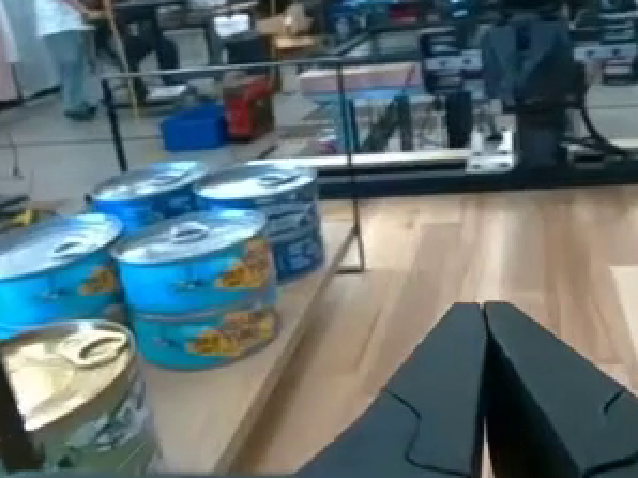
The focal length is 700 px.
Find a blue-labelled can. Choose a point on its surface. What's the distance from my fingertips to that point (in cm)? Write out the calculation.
Where the fingertips would meet: at (488, 338), depth ~ 11.0 cm
Blue-labelled can: at (260, 187), depth ~ 47.2 cm
Forward = object depth - fingertip depth = 47.2 - 11.0 = 36.2 cm
Right of the fingertips ~ -12.2 cm
Down from the fingertips ~ -3.9 cm
Total distance = sqrt(forward**2 + right**2 + down**2) = sqrt(36.2**2 + (-12.2)**2 + (-3.9)**2) = 38.4 cm
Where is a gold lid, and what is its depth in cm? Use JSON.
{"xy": [65, 359], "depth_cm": 27.7}
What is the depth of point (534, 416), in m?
0.073
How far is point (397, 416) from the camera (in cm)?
6.7
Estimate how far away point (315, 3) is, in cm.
370.8
